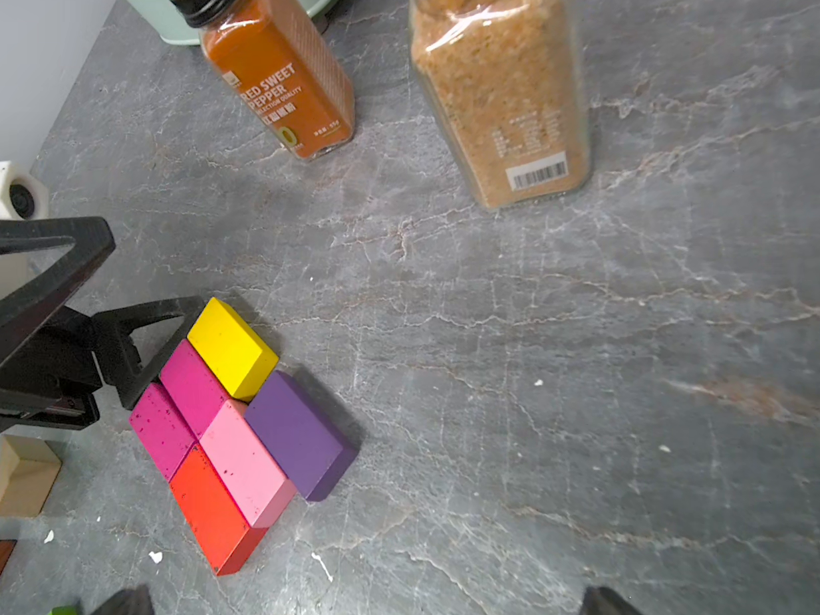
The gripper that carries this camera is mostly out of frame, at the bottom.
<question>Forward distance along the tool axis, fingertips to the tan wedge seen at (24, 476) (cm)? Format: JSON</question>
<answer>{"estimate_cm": 18.1}</answer>
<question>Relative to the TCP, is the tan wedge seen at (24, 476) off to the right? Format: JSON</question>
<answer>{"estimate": false}</answer>
